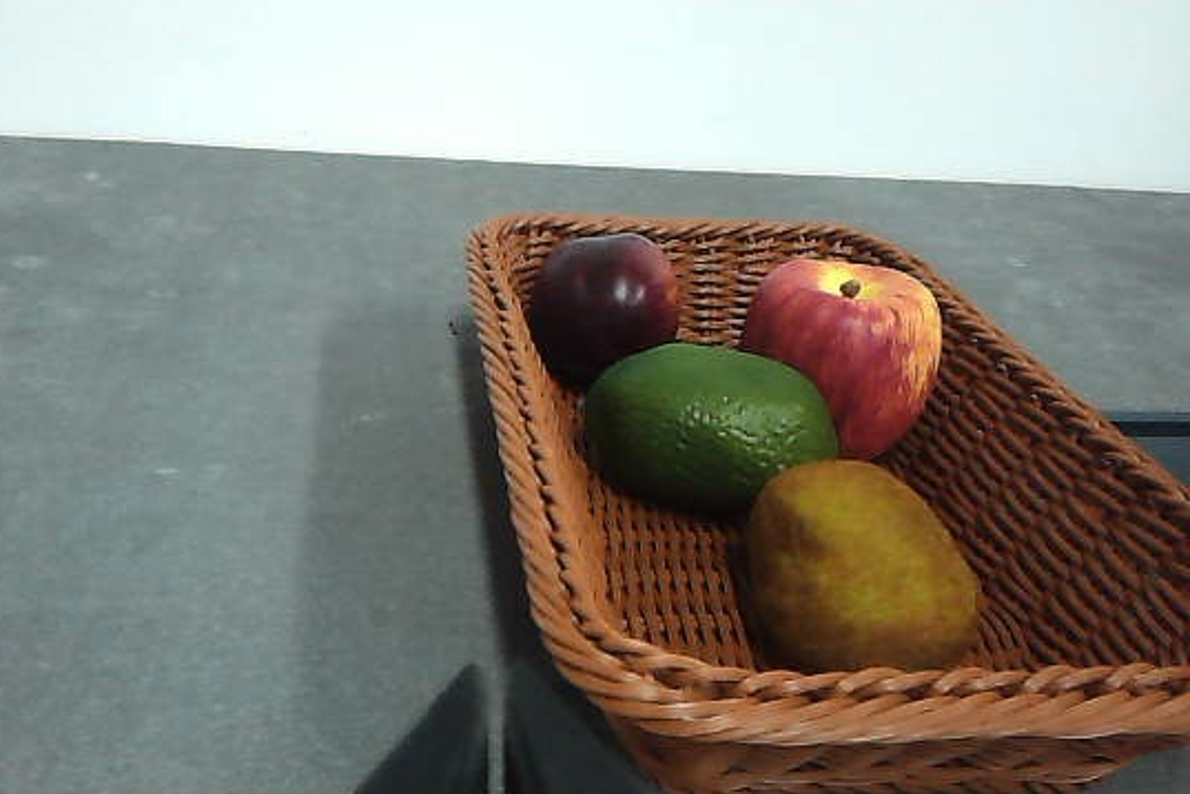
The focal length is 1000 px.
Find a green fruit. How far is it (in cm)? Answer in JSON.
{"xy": [690, 426], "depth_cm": 32.6}
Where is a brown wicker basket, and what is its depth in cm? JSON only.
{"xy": [1069, 522], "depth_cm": 30.9}
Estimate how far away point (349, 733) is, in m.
0.27
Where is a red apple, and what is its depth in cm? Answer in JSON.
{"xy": [858, 327], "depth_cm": 34.8}
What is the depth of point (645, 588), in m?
0.32
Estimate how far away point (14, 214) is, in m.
0.56
